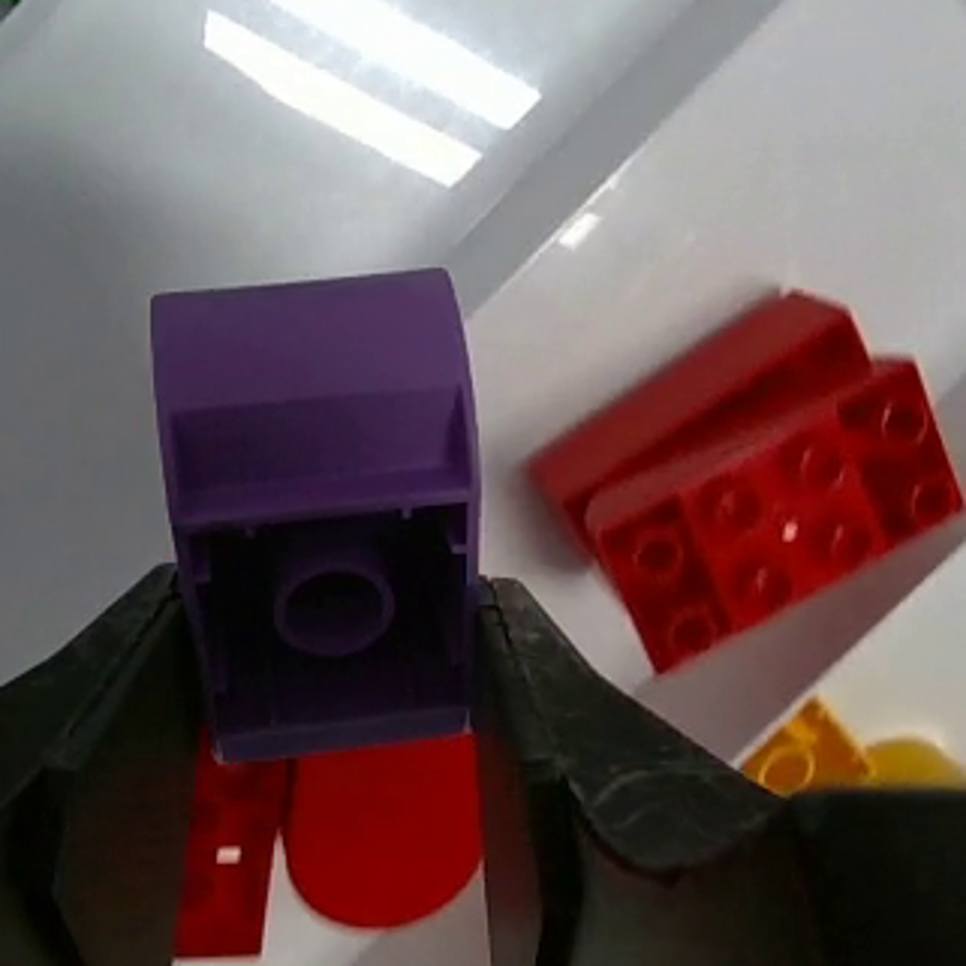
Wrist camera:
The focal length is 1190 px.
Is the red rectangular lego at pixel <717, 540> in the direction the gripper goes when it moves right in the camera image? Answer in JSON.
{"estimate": "yes"}

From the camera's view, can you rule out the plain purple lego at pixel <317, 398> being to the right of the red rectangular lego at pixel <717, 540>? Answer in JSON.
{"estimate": "yes"}

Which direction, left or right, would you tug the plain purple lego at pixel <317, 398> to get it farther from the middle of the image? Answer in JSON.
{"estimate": "left"}

